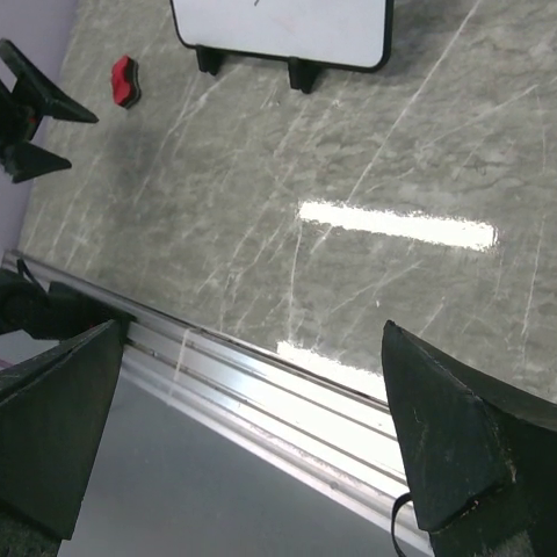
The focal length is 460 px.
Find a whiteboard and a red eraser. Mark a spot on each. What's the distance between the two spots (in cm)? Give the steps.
Whiteboard: at (332, 31), depth: about 40.8 cm
Red eraser: at (125, 89), depth: about 63.2 cm
Difference in the image plane: about 25.8 cm
Depth difference = 63.2 - 40.8 = 22.4 cm
Distance = sqrt(difference in the image plane^2 + depth difference^2) = sqrt(25.8^2 + 22.4^2) = 34.2 cm
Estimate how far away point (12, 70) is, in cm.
50.1
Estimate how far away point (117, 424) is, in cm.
57.8
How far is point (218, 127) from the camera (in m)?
0.540
